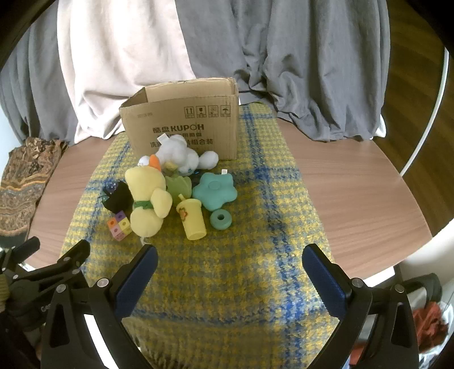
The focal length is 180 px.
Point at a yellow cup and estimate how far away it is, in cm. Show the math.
Position in the image: (189, 209)
Edges: (187, 199), (194, 240)
Size in the image = √((194 - 187)² + (240 - 199)²) = 42 px
True size ≈ 6.3 cm
Distance = focal length × true size / size in the image = 180 × 6.3 / 42 = 27.0 cm
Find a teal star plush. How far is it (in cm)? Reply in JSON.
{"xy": [215, 190], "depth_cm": 30.0}
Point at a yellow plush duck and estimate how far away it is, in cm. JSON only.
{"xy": [145, 181], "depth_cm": 24.7}
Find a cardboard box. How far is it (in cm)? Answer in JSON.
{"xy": [199, 109], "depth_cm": 28.0}
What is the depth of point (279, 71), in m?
0.410
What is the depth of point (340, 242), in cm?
26.4
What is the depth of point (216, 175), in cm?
32.2
